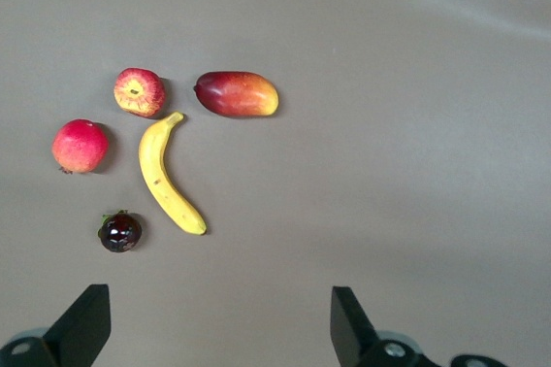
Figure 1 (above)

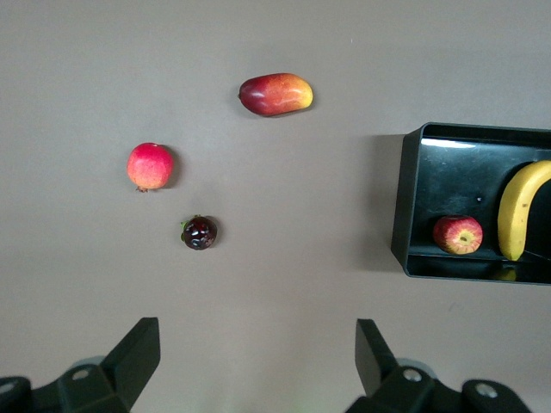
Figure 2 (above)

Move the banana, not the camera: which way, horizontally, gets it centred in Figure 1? right
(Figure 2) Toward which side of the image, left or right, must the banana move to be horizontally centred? left
